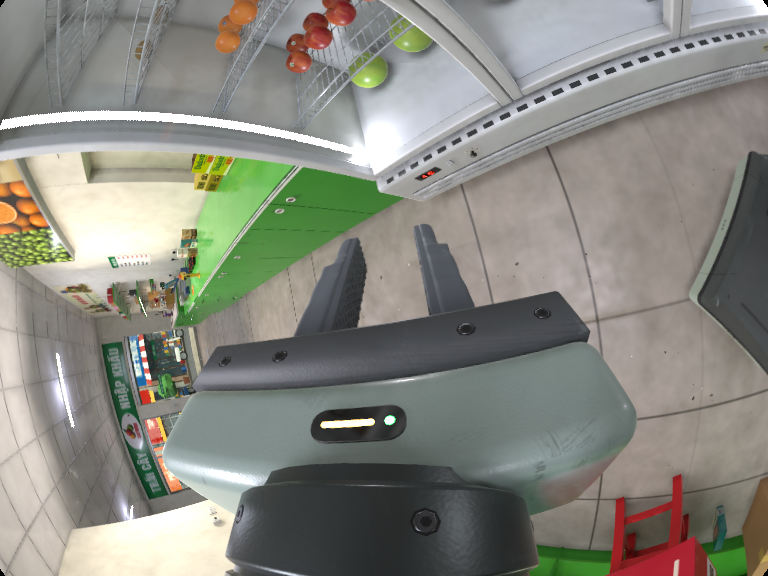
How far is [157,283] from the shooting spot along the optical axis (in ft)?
13.304

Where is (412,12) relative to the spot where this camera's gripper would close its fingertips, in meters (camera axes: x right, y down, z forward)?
(0.047, -0.464, 0.157)

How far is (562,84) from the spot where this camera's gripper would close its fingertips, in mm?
806

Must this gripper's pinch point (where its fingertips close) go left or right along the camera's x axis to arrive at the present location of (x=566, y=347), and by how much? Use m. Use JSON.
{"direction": "right", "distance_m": 0.037}

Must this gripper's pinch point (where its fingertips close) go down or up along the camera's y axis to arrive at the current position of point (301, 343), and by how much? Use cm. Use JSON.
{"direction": "down", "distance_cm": 4.1}

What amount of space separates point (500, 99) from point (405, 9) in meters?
0.414

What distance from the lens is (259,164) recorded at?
118.4cm

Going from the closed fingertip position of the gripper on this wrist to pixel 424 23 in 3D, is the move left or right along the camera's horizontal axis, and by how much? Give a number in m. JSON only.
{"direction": "right", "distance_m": 0.072}

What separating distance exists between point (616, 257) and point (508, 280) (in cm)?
47.9

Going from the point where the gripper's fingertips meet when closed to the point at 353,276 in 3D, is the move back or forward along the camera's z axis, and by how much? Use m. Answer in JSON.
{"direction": "back", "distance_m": 0.035}

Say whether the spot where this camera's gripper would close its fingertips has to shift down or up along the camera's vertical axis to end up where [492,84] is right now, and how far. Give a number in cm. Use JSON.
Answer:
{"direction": "up", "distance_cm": 49.2}

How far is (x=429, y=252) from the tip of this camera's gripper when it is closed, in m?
0.053

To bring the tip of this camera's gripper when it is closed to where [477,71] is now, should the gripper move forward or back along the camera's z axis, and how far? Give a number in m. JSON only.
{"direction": "forward", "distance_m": 0.333}

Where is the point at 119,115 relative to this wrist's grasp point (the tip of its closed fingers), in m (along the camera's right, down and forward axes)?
(-0.656, -0.400, 0.212)

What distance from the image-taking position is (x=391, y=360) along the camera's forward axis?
0.065 metres

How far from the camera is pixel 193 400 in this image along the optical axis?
0.207ft

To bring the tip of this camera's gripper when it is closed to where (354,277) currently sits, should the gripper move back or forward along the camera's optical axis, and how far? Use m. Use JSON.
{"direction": "back", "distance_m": 0.035}

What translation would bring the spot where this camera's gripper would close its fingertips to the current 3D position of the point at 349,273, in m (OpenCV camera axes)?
(-0.021, 0.019, -0.043)

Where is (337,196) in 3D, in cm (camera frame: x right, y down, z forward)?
(-21.5, -42.4, 127.1)

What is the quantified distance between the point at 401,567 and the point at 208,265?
100.57 inches
